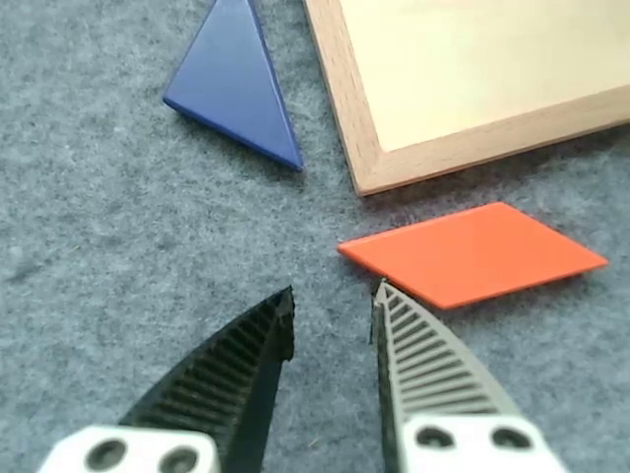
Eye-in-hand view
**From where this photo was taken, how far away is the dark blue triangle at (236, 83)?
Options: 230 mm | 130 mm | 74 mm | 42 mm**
130 mm

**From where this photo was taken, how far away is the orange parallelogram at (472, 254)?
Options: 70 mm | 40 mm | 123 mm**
123 mm

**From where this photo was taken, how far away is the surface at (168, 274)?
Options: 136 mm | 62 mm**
136 mm

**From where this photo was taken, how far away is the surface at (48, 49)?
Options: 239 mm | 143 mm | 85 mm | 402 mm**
143 mm

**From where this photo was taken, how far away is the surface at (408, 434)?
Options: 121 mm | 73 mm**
73 mm

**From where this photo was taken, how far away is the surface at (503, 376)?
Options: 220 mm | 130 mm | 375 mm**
130 mm

